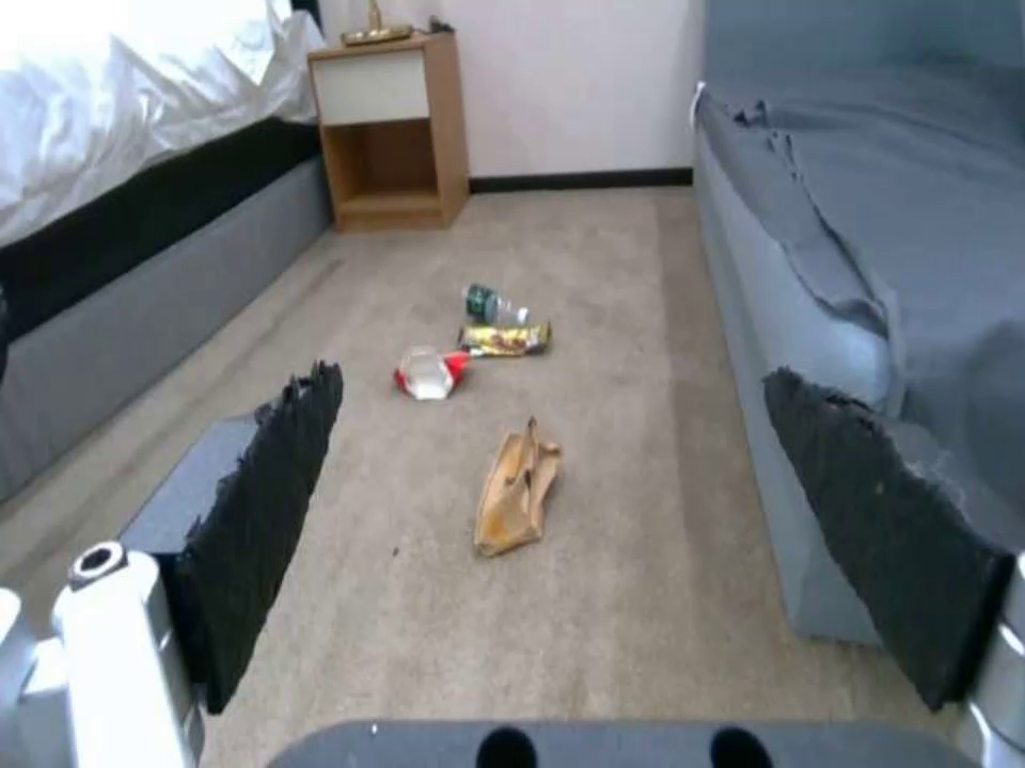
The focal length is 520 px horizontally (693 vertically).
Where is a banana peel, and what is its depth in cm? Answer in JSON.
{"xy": [510, 513], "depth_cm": 73.7}
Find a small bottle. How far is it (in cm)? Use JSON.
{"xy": [489, 307], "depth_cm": 121.1}
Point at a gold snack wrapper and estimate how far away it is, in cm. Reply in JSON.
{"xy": [482, 339], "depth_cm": 114.8}
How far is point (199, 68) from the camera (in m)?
1.222
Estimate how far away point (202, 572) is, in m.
0.070
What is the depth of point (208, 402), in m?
1.084
